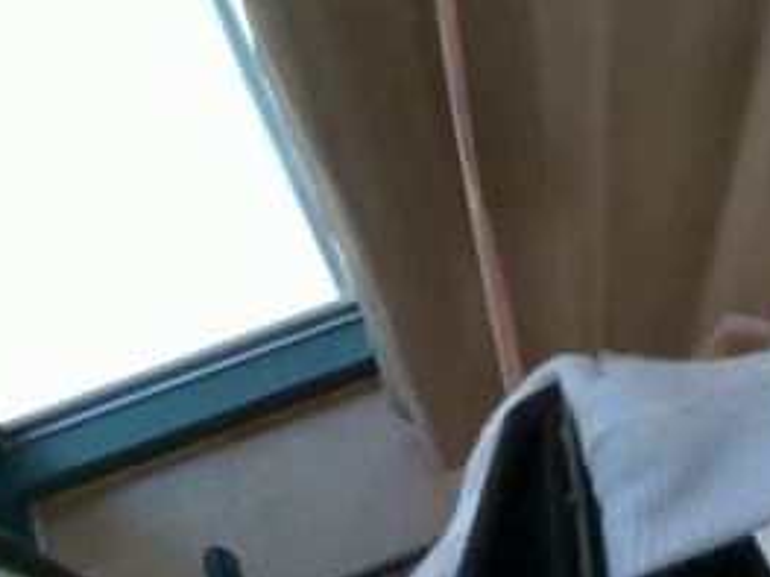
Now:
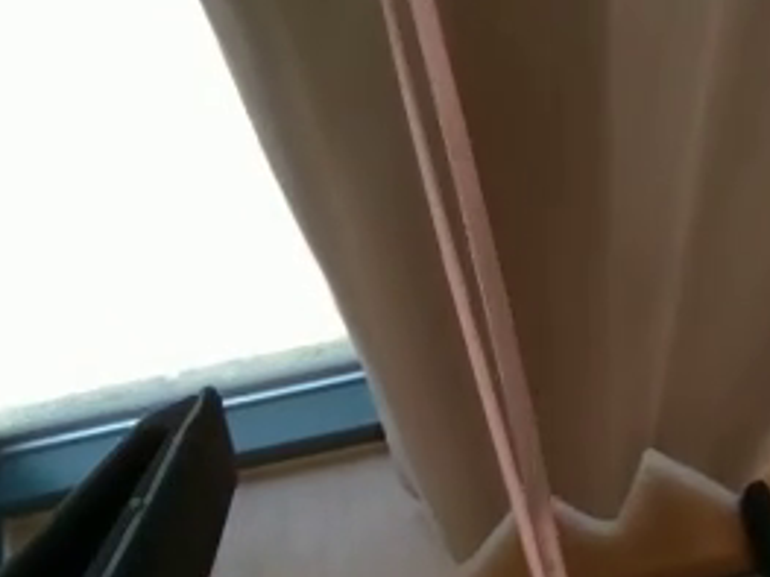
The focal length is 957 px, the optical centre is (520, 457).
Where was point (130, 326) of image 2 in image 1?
[125, 303]
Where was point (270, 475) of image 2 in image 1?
[266, 427]
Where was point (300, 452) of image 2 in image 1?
[290, 402]
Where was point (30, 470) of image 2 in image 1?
[43, 455]
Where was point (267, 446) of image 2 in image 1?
[261, 400]
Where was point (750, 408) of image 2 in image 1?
[681, 285]
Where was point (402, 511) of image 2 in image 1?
[395, 438]
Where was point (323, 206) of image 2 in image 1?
[325, 110]
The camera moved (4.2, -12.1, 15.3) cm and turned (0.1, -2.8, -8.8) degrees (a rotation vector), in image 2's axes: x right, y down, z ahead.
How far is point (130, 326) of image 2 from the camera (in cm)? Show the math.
Same point in image 1: (125, 303)
Lens distortion: small
Corrected for the turn = (125, 303) rotated by (-0.1, 2.8, 8.8) degrees = (206, 253)
Shift in x = 206 - 130 = 76 px
Pixels from centre = 206 - 520 = -314 px
Depth = (focal length × move right - pixels from centre × move ahead) / shift = (957 × 4.2 - (-314) × 15.3) / 76 = (4019.4 - (-4804.2)) / 76 = 8823.6 / 76 = 116.1 cm
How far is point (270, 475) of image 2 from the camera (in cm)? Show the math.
Same point in image 1: (266, 427)
Lens distortion: small
Corrected for the turn = (266, 427) rotated by (-0.1, 2.8, 8.8) degrees = (323, 394)
Shift in y = 394 - 475 = -81 px
Pixels from centre = 394 - 457 = -63 px
Depth = (focal length × move down - pixels from centre × move ahead) / shift = (957 × (-12.1) - (-63) × 15.3) / (-81) = (-11579.7 - (-963.9)) / (-81) = -10615.8 / (-81) = 131.1 cm
